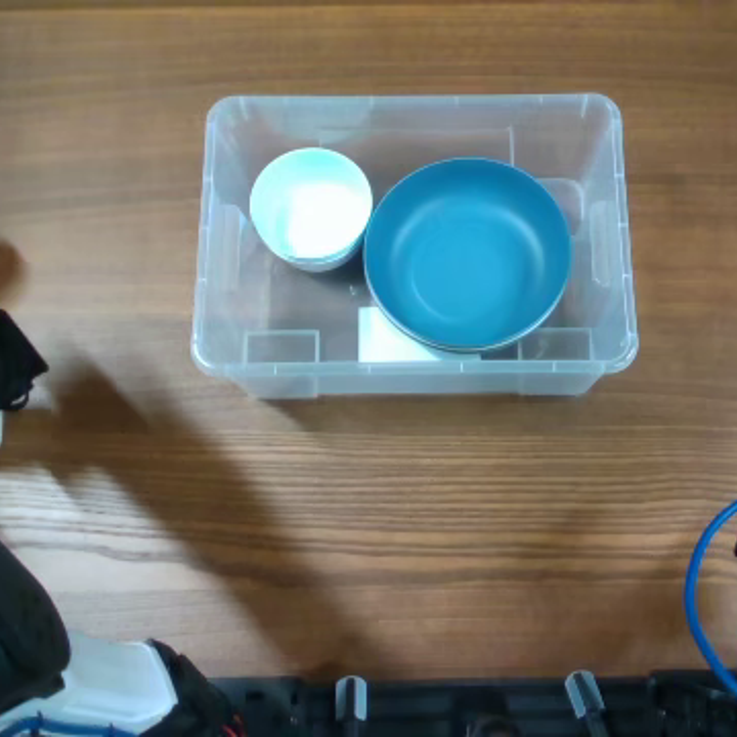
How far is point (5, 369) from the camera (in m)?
0.767
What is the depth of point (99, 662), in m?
0.597
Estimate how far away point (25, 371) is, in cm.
78.7
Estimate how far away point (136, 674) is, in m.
0.648
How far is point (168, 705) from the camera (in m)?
0.668
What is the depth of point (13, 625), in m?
0.448
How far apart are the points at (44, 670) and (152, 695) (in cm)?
20.9
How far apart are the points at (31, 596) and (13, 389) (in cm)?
35.0
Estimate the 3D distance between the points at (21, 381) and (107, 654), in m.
0.275
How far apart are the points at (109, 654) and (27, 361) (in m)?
0.285
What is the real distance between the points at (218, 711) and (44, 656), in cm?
30.7
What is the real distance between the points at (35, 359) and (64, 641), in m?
0.364
